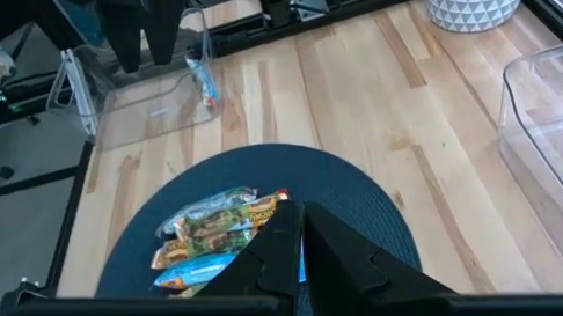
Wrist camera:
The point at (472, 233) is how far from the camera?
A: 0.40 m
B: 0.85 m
A

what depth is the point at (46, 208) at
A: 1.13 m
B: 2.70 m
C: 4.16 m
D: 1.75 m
D

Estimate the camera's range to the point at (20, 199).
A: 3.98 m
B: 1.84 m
B

